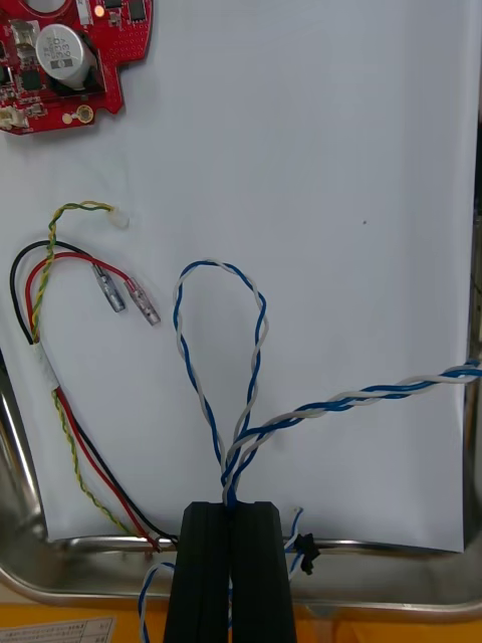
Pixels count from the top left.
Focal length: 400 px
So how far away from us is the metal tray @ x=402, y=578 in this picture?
About 17.8 centimetres
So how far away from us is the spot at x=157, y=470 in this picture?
About 19.9 centimetres
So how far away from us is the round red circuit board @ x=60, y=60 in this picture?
About 12.7 centimetres
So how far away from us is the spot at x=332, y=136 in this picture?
About 14.4 centimetres
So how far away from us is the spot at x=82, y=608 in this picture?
About 19.7 centimetres
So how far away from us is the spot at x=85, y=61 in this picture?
About 13.0 centimetres
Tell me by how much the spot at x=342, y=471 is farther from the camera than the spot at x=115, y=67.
About 4.2 centimetres
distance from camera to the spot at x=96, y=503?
About 21.0 centimetres
